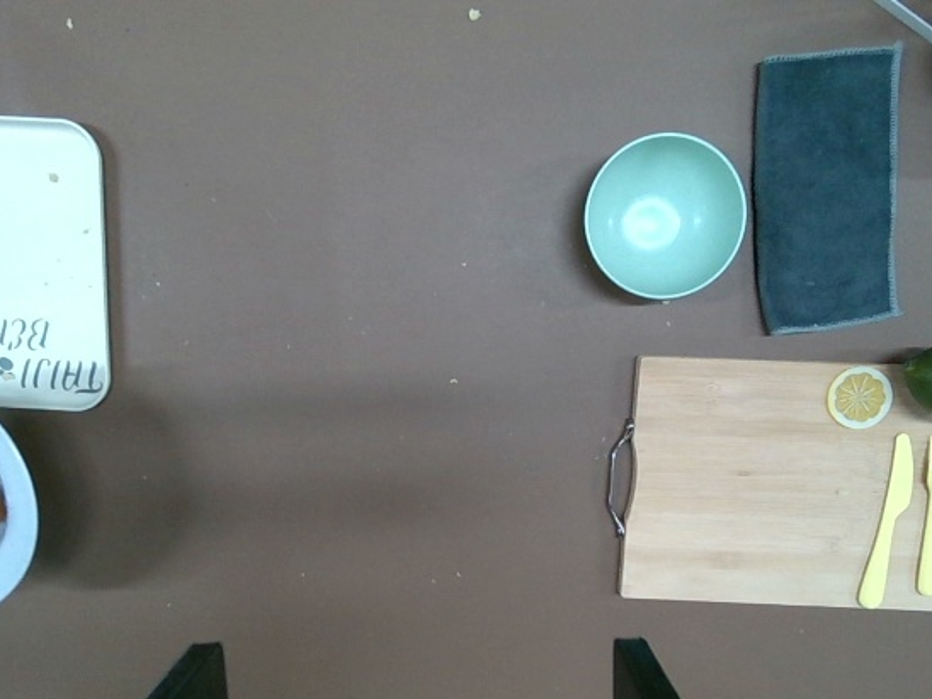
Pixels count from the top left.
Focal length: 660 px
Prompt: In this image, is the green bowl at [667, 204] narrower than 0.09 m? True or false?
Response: False.

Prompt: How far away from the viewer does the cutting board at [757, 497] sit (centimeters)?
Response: 62.4 cm.

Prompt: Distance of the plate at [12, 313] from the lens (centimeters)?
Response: 61.6 cm.

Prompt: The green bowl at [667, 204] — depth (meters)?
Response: 0.572 m.

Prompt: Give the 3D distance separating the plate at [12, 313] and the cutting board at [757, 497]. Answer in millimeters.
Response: 727 mm.

